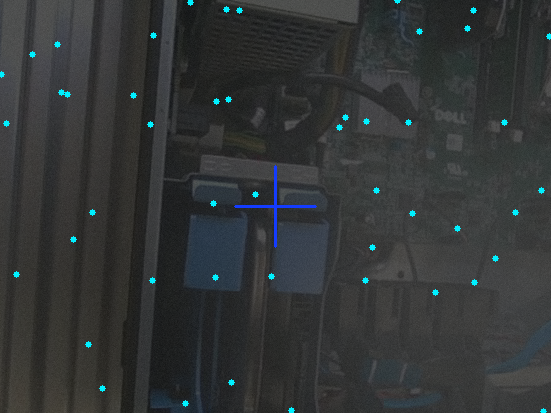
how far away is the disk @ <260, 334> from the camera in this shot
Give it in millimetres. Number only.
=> 182
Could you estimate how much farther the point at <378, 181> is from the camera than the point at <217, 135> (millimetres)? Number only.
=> 115
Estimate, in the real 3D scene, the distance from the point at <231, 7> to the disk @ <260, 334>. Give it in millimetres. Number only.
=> 118
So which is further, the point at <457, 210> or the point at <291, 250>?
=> point at <457, 210>
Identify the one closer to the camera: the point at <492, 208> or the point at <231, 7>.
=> point at <231, 7>
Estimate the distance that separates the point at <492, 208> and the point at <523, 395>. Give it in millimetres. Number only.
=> 153
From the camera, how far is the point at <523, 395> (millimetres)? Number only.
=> 254
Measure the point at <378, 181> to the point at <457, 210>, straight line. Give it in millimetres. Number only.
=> 68
